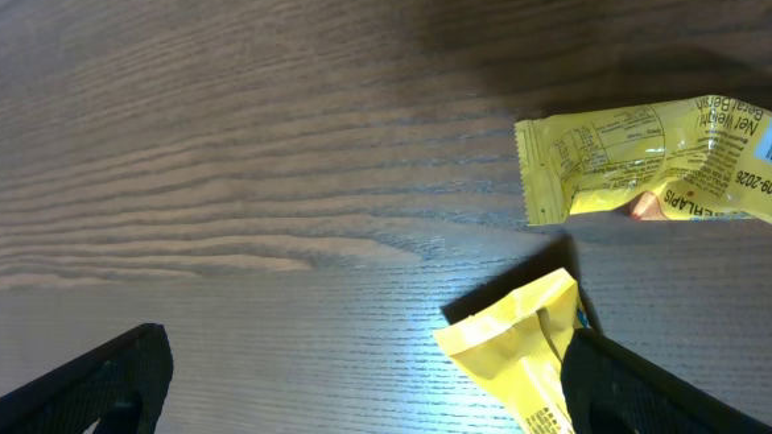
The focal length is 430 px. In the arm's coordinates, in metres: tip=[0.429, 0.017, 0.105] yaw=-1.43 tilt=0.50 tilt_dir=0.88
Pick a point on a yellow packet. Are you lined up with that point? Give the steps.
Yellow packet: at (686, 155)
Where the gripper would land: (444, 247)
Offset right in the picture ~ 0.085 m
Offset up in the picture ~ 0.044 m
Picture right, in the arm's axes = (cos(yaw), sin(yaw)) = (cos(-1.43), sin(-1.43)) = (0.140, -0.990)
Picture up, in the arm's axes = (-sin(yaw), cos(yaw)) = (0.990, 0.140)
Move = offset right * picture right + offset up * picture up = 0.085 * (0.140, -0.990) + 0.044 * (0.990, 0.140) = (0.055, -0.078) m
New position = tip + move = (0.429, 0.017) + (0.055, -0.078) = (0.484, -0.061) m
Distance to move = sqrt(0.055**2 + (-0.078)**2) = 0.095 m
Lined up (within 0.02 m)? 0.095 >= 0.02, so no
